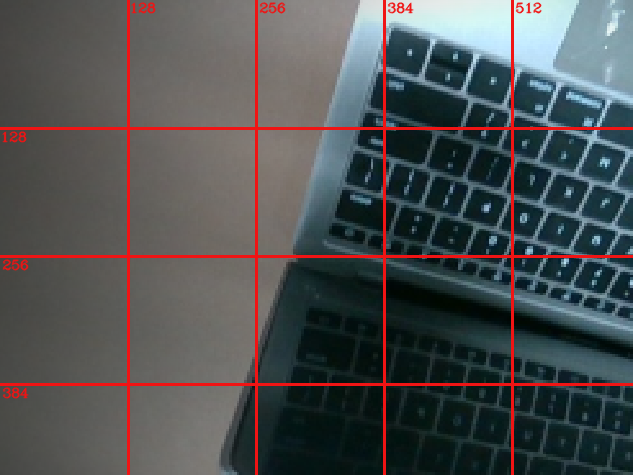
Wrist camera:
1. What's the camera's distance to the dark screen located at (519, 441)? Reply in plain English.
Depth: 26.8cm.
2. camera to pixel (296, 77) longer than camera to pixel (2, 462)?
Nope.
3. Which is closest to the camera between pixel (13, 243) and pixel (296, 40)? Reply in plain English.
Pixel (296, 40) is nearer.
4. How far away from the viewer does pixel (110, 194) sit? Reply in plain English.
Estimated at 31.0cm.
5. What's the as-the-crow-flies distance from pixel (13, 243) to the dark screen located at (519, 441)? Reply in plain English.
Roughly 25.6cm in a straight line.
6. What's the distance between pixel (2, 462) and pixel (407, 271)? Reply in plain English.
Best guess: 26.7cm.
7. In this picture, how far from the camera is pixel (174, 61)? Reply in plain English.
Roughly 28.0cm.
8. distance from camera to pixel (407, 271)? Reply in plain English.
It's roughly 30.7cm from the lens.
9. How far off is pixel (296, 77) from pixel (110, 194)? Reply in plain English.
It's about 10.5cm.
